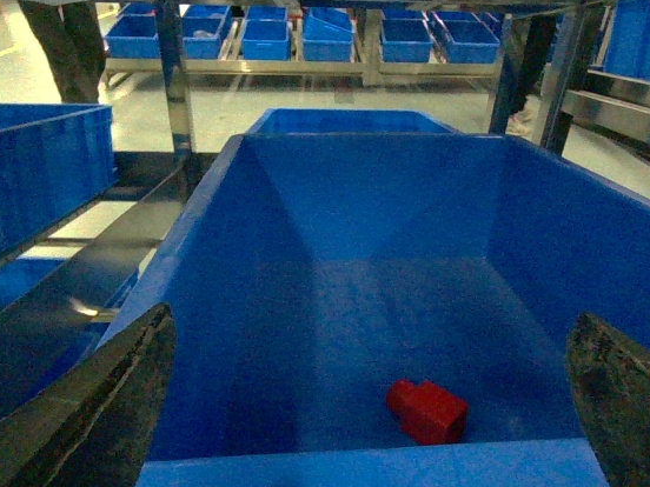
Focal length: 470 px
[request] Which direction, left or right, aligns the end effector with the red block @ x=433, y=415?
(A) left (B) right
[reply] B
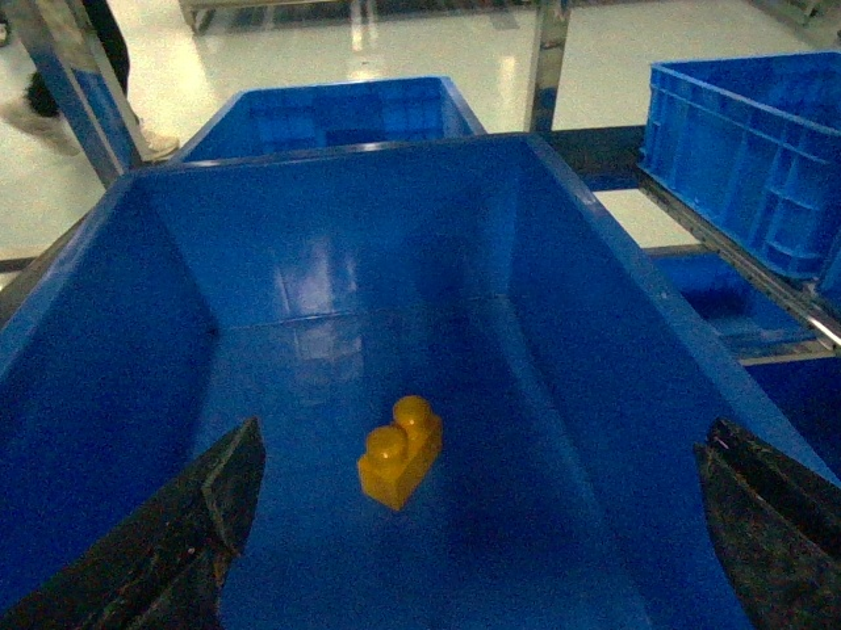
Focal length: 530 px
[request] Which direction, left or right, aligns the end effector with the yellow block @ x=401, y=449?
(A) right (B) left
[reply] B
